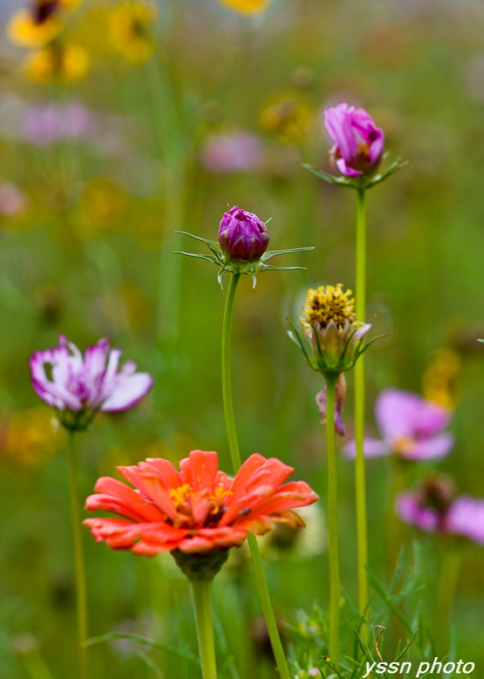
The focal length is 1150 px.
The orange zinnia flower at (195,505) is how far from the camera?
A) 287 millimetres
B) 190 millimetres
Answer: A)
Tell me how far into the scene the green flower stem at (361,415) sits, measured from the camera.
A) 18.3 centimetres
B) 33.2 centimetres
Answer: B)
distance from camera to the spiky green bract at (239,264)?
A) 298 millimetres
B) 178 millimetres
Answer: A)
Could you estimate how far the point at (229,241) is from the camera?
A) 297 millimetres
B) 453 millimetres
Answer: A)
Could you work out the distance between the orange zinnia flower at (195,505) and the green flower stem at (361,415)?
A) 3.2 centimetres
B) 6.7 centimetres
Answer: B)
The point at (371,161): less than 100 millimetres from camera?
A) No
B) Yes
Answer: A)
